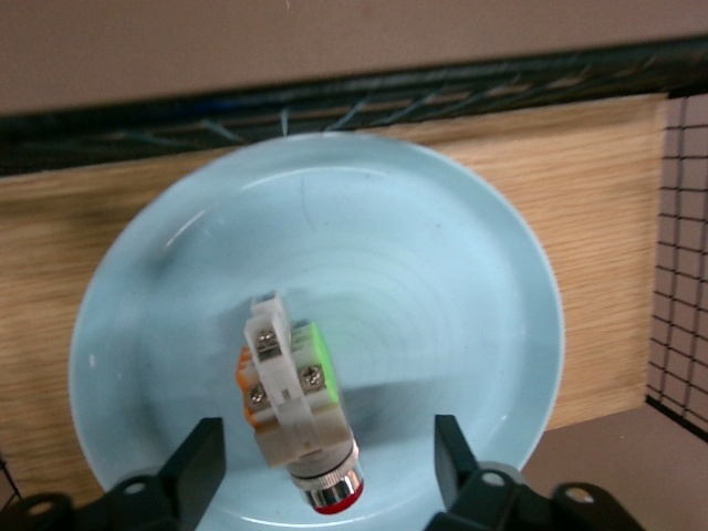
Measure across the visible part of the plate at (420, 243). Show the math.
Physical span ≈ 19.0 cm
Edges: (74, 331), (563, 331)
Span in the image = 563 − 74 = 489 px
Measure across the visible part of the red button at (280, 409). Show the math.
Physical span ≈ 3.1 cm
Edges: (247, 420), (339, 392)
Span in the image = √((339 − 247)² + (420 − 392)²) = 96 px
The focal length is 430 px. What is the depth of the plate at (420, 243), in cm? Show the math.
Depth = focal length × physical span / span in the image = 430 × 19.0 / 489 = 16.7 cm
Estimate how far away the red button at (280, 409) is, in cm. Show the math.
Depth = focal length × physical span / span in the image = 430 × 3.1 / 96 = 13.9 cm
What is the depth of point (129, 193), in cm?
15.2
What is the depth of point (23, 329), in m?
0.16
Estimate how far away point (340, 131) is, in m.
0.16
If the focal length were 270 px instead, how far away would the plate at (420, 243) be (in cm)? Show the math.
Depth = focal length × physical span / span in the image = 270 × 19.0 / 489 = 10.5 cm
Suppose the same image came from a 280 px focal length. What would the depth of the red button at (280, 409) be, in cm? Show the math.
Depth = focal length × physical span / span in the image = 280 × 3.1 / 96 = 9.0 cm
